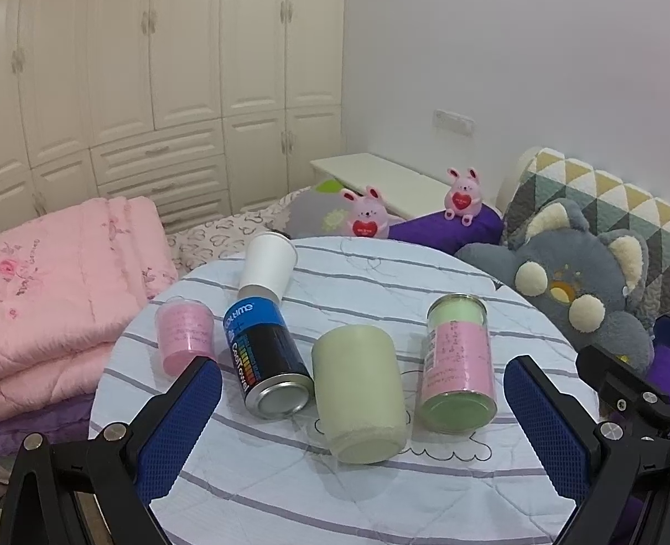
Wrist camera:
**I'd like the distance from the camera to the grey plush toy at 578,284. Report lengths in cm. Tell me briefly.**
The grey plush toy at 578,284 has a depth from the camera of 67.6 centimeters.

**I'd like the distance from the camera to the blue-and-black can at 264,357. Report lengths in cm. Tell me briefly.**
The blue-and-black can at 264,357 has a depth from the camera of 28.2 centimeters.

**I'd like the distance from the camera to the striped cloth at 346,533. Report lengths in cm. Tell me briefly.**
The striped cloth at 346,533 has a depth from the camera of 19.9 centimeters.

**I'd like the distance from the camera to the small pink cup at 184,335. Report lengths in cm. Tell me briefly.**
The small pink cup at 184,335 has a depth from the camera of 30.9 centimeters.

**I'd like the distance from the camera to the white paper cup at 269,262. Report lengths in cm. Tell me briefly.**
The white paper cup at 269,262 has a depth from the camera of 40.9 centimeters.

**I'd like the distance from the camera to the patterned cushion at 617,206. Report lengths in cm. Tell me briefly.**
The patterned cushion at 617,206 has a depth from the camera of 69.3 centimeters.

